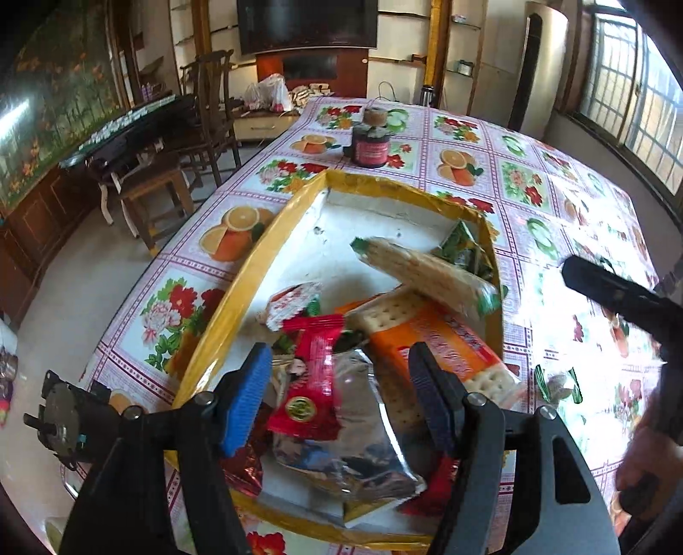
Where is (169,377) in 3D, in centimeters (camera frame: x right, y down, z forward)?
(-13.3, 7.5, 16.5)

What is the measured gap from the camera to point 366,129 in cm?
33.0

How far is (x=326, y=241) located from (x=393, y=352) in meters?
0.146

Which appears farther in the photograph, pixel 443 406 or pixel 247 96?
pixel 247 96

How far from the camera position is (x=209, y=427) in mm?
62

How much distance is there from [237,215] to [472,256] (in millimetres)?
251

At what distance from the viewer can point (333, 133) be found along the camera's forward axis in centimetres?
44.1

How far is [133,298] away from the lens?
206mm

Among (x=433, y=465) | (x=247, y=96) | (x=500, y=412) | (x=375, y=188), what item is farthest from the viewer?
(x=247, y=96)

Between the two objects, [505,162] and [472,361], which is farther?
[505,162]

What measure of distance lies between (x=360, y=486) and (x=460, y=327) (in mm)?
108

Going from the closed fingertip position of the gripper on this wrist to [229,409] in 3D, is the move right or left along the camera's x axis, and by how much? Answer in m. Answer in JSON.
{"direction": "left", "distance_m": 0.034}

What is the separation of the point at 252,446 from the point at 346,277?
0.520 feet

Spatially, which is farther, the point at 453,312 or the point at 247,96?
the point at 247,96

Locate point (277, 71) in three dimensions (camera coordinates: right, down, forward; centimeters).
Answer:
(-57.7, -196.8, 182.7)

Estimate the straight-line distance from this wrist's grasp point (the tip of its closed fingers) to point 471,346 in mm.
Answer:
79

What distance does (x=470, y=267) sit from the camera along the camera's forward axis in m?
0.204

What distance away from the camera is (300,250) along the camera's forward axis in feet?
0.819

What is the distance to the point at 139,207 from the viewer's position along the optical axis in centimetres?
107.9

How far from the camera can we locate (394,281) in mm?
232

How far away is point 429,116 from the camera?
1.414 ft

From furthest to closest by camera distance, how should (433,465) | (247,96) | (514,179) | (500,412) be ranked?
(247,96) > (514,179) > (433,465) > (500,412)

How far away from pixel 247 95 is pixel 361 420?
2.532m

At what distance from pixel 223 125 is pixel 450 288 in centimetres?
163.5

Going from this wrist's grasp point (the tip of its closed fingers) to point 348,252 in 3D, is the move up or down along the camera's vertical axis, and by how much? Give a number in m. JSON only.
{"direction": "up", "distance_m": 0.064}

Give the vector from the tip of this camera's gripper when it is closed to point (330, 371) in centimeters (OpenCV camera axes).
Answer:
(-0.4, 1.0, -0.4)

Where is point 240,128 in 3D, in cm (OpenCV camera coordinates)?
(-86.1, -134.6, 189.9)
